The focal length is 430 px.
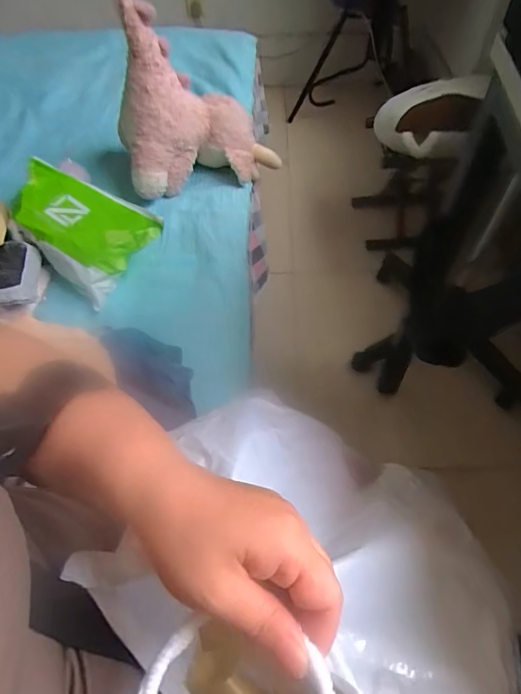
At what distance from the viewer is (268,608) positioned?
8.12 inches

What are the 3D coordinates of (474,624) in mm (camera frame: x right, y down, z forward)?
(145, 187, 293)

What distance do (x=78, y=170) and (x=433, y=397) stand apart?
3.085 ft

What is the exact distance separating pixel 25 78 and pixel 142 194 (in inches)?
23.91

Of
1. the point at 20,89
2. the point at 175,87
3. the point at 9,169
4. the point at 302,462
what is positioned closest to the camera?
the point at 302,462

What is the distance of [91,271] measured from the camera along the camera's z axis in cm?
62.4

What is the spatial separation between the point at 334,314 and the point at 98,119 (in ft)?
2.611

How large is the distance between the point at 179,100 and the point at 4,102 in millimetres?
708

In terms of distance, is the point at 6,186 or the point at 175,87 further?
the point at 6,186

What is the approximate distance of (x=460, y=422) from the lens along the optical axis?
1.064 m

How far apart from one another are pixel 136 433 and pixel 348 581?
0.544 ft

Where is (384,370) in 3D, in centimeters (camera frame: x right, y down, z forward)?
(30.4, 5.6, 105.4)

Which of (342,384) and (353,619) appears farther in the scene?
(342,384)

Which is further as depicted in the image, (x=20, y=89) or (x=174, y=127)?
(x=20, y=89)

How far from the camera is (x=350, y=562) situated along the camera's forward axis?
0.287m

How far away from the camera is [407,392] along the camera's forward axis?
109.7cm

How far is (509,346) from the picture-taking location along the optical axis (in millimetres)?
965

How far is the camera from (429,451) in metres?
1.093

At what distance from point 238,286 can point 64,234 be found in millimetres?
270

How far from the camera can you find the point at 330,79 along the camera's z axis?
1.652 m

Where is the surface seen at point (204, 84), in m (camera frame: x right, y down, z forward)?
(-0.149, -0.696, 1.129)

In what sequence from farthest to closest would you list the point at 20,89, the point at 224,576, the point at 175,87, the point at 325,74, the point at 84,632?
the point at 325,74
the point at 20,89
the point at 175,87
the point at 84,632
the point at 224,576

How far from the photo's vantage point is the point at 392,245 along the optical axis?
1.328 metres
